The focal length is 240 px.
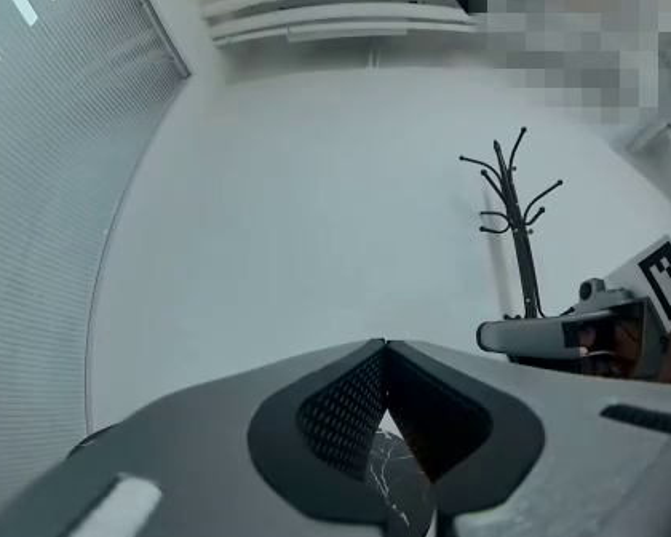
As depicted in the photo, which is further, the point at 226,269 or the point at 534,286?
the point at 226,269

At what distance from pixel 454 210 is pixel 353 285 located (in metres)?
0.527

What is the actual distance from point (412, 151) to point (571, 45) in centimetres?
153.3

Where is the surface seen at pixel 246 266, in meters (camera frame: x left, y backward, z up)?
(0.387, -1.066, 0.004)

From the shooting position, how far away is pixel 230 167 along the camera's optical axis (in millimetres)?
1233

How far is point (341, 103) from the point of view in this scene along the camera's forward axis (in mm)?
1195

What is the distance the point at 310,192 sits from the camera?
1081 mm

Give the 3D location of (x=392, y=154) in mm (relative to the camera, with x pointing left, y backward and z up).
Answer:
(-258, -1038, 544)

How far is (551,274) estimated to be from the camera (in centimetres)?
74.7

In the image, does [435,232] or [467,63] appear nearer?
[435,232]

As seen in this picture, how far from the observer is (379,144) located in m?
1.067

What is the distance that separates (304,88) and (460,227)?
129.5 centimetres

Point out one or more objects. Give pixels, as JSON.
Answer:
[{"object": "table", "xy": [400, 483]}]

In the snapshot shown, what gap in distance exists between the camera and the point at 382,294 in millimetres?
903

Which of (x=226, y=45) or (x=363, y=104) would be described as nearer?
(x=363, y=104)

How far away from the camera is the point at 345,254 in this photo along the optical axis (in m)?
0.973

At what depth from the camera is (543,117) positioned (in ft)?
2.949

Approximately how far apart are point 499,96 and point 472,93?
18.0 cm
